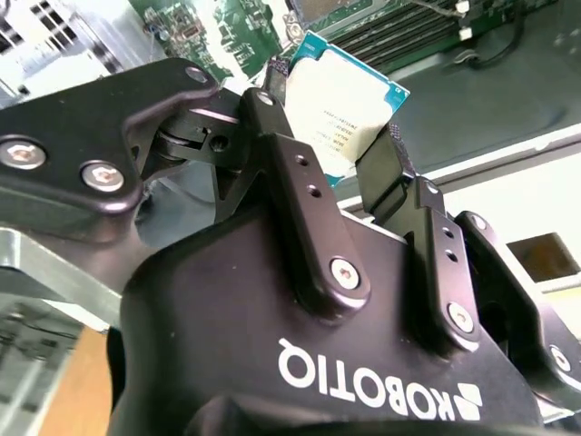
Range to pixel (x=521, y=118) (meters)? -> ~0.217 m.
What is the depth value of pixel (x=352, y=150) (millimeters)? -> ~142 mm.
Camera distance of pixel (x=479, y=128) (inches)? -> ~8.9 in.
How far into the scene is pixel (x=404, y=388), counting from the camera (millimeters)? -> ~59 mm.
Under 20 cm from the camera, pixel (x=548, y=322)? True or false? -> True.
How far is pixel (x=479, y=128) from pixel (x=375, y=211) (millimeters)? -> ~145 mm.
